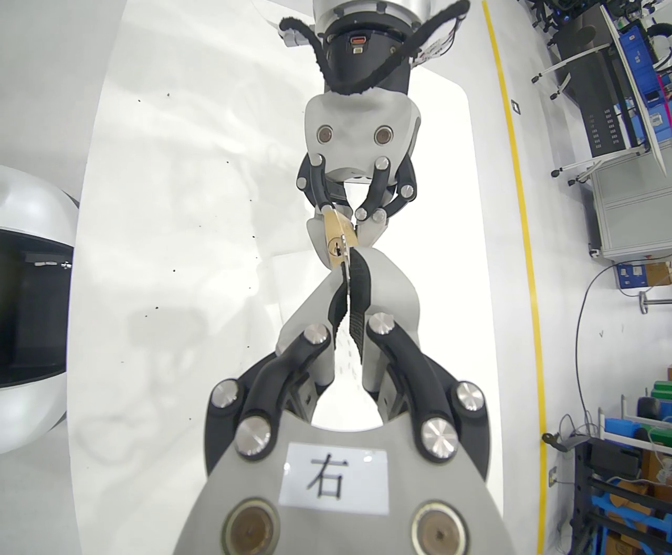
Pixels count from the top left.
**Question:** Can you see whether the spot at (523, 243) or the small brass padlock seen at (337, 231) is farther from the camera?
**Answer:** The spot at (523, 243).

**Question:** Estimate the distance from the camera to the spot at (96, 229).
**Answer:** Approximately 9.4 inches.

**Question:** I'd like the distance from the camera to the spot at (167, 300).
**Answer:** Approximately 10.2 inches.

